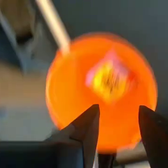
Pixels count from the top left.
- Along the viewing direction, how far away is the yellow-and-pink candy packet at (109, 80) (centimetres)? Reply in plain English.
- The distance between the lens and the yellow-and-pink candy packet at (109, 80) is 26.1 centimetres.
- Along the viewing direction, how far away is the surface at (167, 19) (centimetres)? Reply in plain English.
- The distance between the lens and the surface at (167, 19) is 23.6 centimetres.
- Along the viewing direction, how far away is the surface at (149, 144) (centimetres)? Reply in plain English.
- The distance between the lens and the surface at (149, 144) is 8.0 centimetres.
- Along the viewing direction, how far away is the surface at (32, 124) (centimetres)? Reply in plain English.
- The distance between the lens and the surface at (32, 124) is 122.9 centimetres.
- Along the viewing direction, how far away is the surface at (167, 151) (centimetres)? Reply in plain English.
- The distance between the lens and the surface at (167, 151) is 6.0 centimetres.
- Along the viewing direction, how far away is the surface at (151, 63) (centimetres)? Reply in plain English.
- The distance between the lens and the surface at (151, 63) is 26.7 centimetres.
